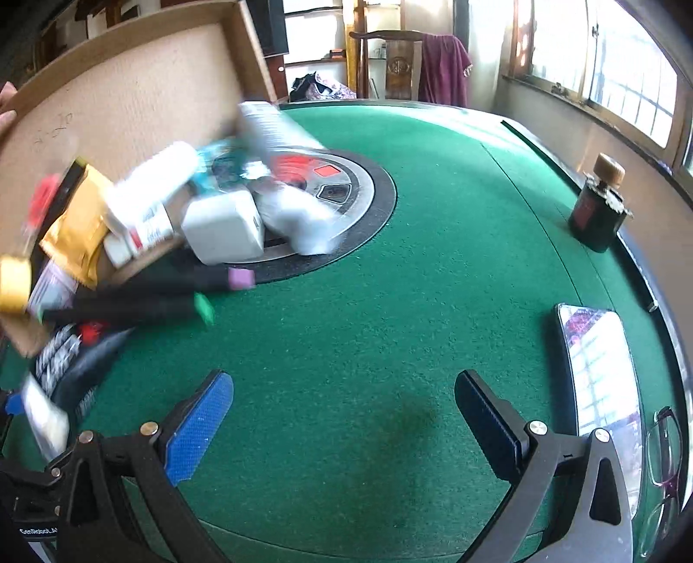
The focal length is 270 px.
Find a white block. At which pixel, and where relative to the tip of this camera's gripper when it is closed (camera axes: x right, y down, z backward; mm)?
(223,228), offset (-79, -79, -27)

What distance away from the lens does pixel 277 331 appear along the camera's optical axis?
149mm

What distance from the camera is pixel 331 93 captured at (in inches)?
55.35

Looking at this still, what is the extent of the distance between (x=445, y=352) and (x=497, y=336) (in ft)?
0.119

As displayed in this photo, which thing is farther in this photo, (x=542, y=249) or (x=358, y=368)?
(x=542, y=249)

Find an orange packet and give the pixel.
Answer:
[78, 225]

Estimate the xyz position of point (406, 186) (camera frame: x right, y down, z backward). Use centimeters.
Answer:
(6.1, -10.4, -24.1)

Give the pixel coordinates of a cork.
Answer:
[609, 169]

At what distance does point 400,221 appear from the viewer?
205 mm

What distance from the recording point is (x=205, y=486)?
0.305 ft

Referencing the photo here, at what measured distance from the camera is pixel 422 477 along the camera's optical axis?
0.315 ft

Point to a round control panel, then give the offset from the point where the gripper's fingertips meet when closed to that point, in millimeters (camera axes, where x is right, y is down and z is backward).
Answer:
(347,195), offset (2, -126, -103)

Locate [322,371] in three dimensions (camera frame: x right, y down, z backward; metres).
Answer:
(-0.011, 0.040, -0.133)

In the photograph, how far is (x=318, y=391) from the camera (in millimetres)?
126

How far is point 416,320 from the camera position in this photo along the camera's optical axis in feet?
0.488

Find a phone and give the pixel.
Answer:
[600, 368]

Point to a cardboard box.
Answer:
[126, 108]

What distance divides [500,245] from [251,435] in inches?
8.45

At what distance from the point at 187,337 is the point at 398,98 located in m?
1.243

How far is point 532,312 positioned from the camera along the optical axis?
0.146m

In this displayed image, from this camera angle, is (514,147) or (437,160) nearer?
(437,160)

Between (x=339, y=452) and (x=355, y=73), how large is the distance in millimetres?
2231

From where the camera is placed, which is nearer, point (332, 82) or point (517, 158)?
point (517, 158)
